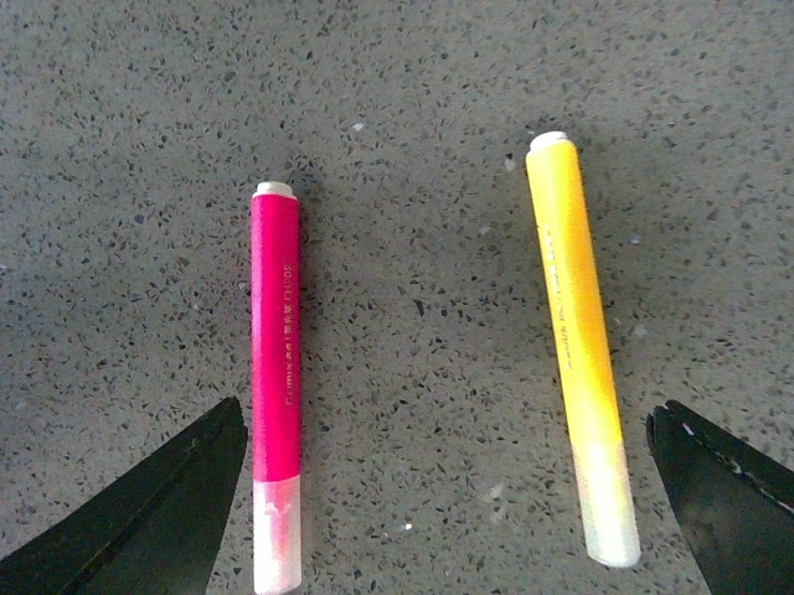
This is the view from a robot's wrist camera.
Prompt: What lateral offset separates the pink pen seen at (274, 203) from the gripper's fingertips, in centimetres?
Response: Just about 4.8 centimetres left.

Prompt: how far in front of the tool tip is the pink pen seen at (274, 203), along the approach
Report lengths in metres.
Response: 0.078 metres along the approach axis.

